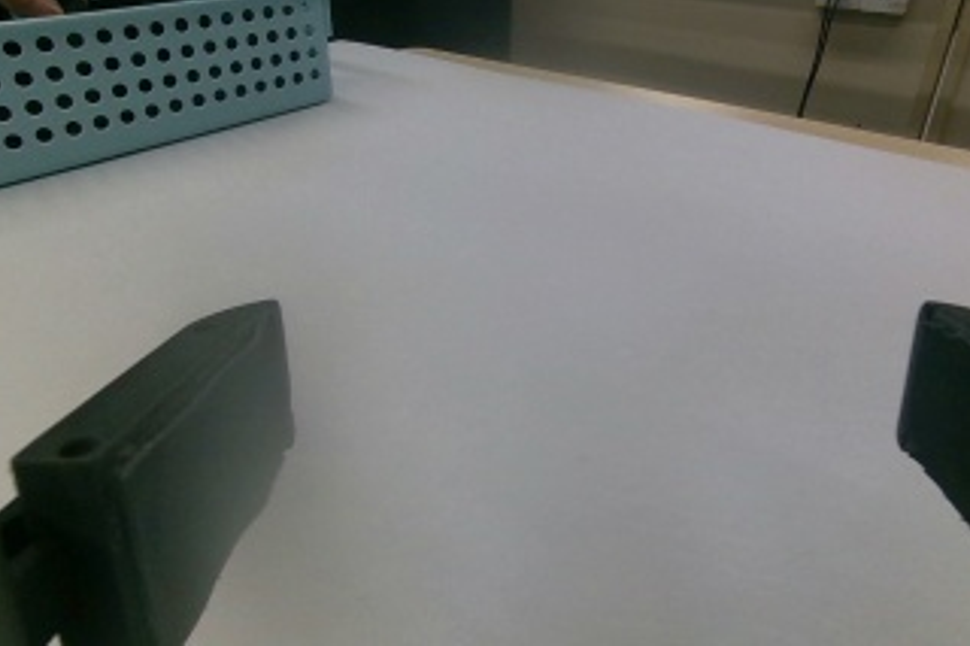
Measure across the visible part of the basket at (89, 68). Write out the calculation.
Actual size ≈ 7.9 cm
Opposite edges: (90, 13), (125, 151)
Apparent size = √((125 - 90)² + (151 - 13)²) = 142 px
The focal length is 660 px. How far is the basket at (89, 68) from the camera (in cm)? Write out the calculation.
Depth = focal length · actual size / apparent size = 660 · 7.9 / 142 = 36.7 cm
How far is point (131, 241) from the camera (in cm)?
30.9
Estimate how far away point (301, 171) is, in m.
0.38
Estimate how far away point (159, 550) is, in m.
0.06
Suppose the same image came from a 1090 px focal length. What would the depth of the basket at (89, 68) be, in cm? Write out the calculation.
Depth = focal length · actual size / apparent size = 1090 · 7.9 / 142 = 60.6 cm
